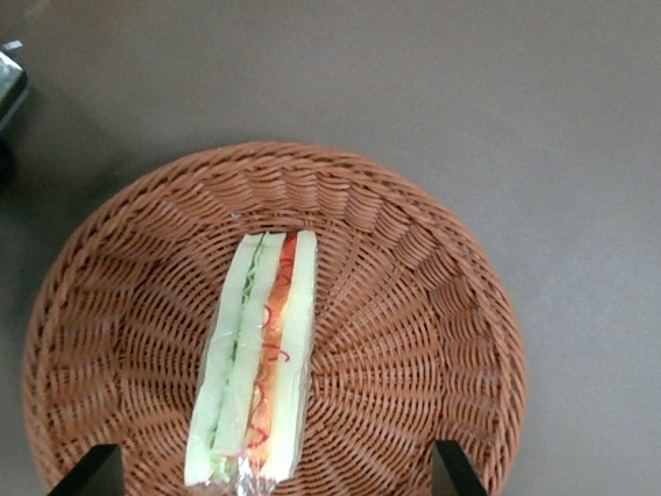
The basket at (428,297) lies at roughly 342 mm from the camera.
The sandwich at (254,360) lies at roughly 262 mm from the camera.
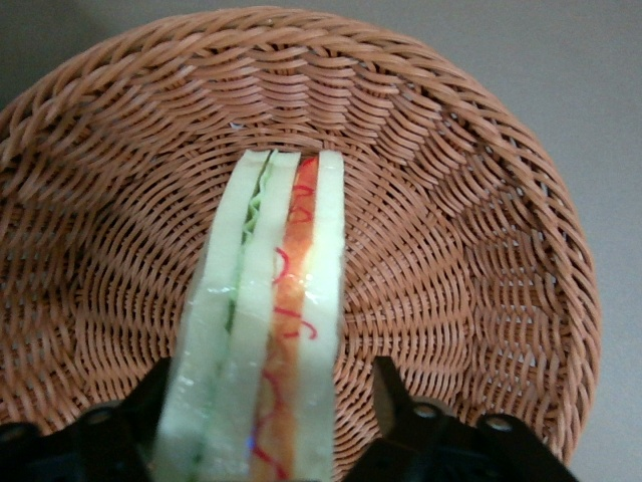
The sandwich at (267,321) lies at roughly 122 mm from the camera.
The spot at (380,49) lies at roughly 150 mm from the camera.
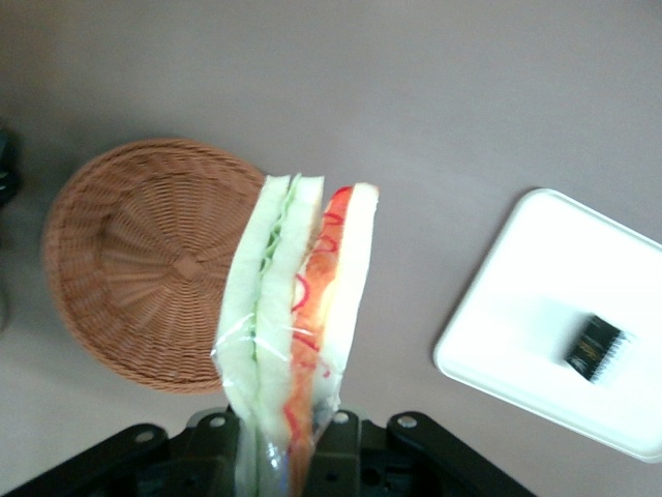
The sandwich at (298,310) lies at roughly 128 mm from the camera.
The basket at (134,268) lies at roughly 482 mm from the camera.
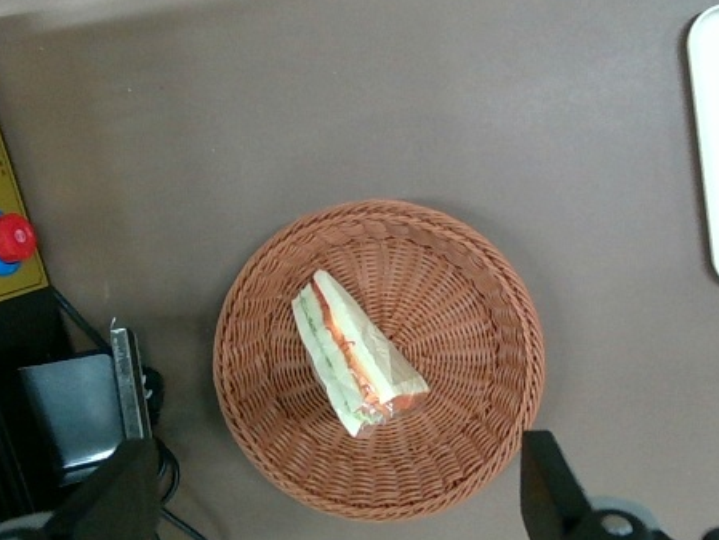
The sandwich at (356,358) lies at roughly 509 mm from the camera.
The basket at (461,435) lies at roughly 597 mm from the camera.
